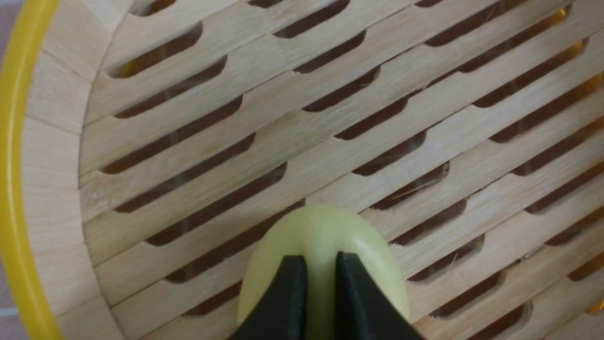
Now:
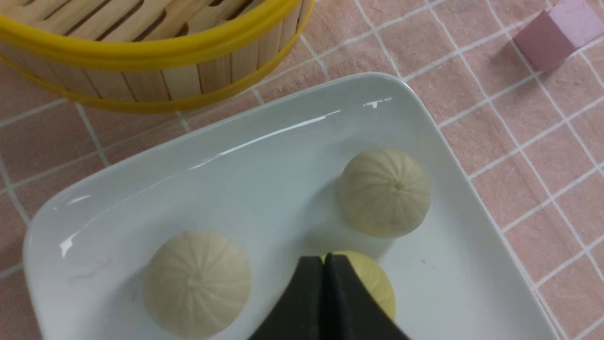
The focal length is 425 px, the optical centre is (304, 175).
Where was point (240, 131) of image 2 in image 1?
out of view
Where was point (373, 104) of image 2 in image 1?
out of view
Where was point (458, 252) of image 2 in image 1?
out of view
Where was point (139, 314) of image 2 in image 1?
out of view
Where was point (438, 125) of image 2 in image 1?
out of view
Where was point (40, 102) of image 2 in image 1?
out of view
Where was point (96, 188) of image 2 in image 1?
out of view
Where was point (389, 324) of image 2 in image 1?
on the gripper
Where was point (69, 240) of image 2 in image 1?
out of view
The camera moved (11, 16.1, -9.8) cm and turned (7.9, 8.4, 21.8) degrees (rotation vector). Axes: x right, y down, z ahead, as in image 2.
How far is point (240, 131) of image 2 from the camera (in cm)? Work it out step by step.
Same point in image 1: out of view, so can't triangulate
Depth ≈ 25.6 cm
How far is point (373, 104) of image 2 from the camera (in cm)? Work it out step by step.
Same point in image 1: out of view, so can't triangulate
Depth ≈ 27.0 cm
